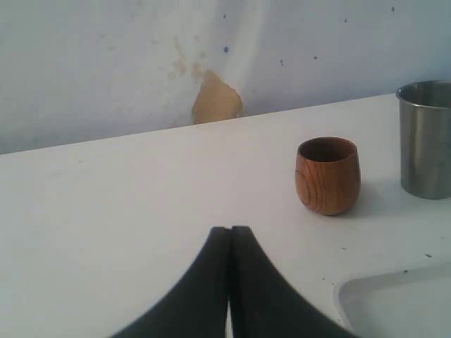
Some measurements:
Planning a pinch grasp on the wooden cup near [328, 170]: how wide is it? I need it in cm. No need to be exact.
7cm
